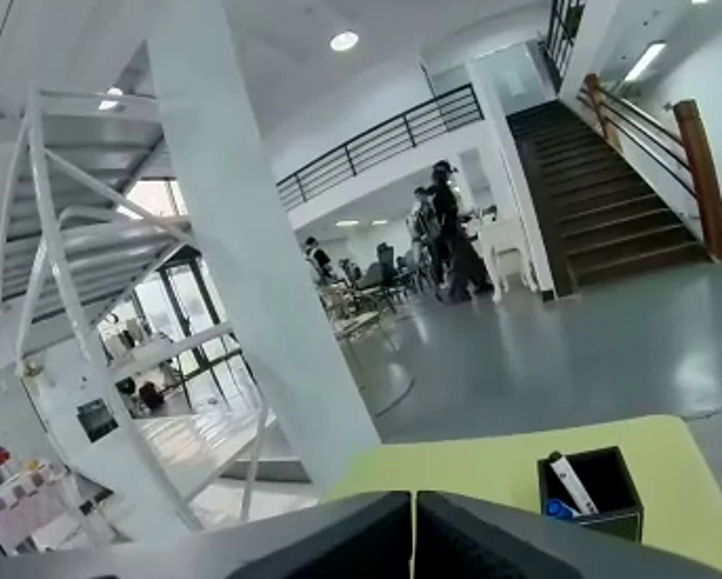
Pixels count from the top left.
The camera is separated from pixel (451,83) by 522.3 centimetres.
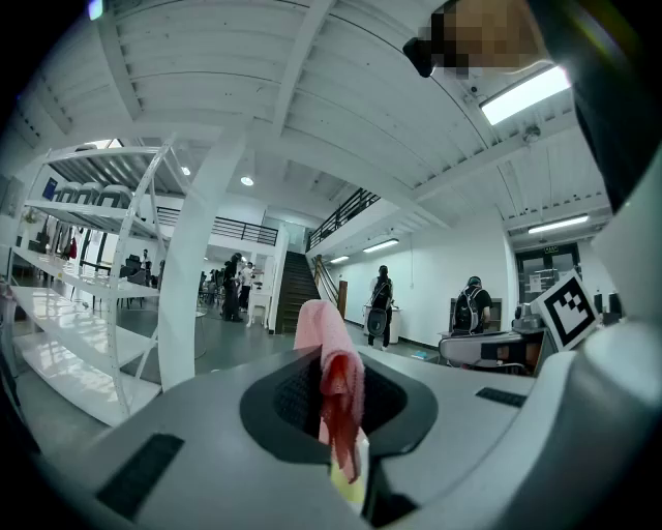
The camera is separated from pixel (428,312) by 282.8 centimetres.
